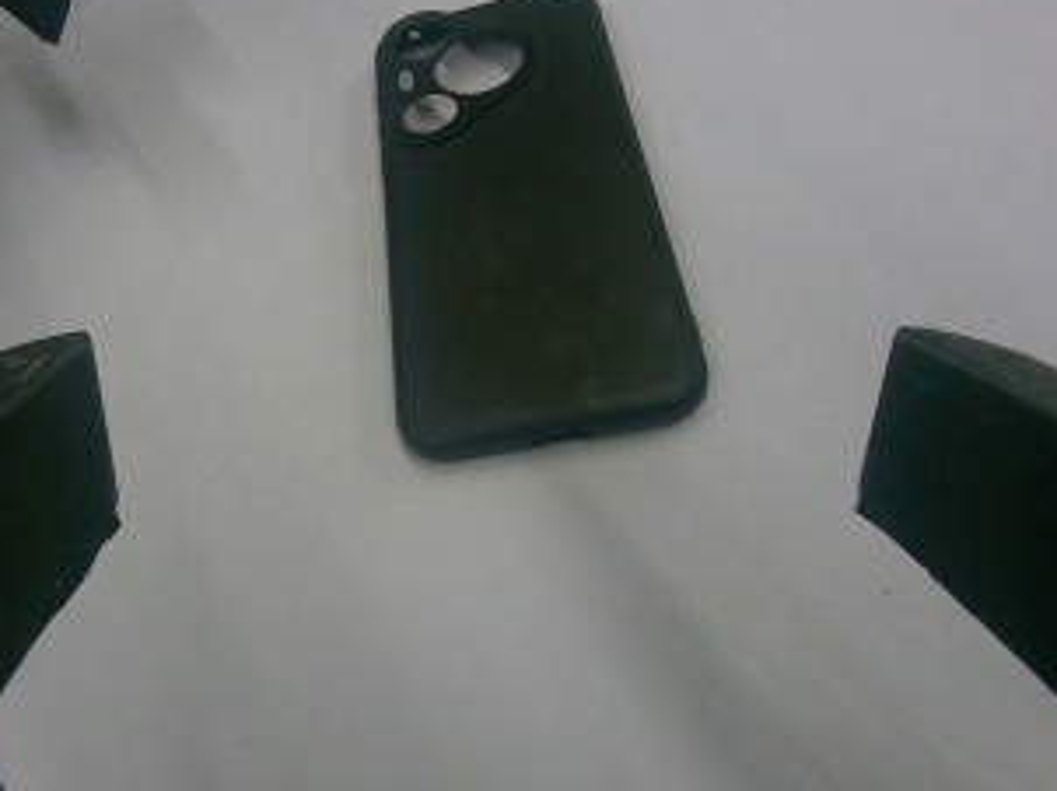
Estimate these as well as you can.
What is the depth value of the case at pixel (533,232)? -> 21.0 centimetres
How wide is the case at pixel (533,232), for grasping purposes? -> 7.5 centimetres
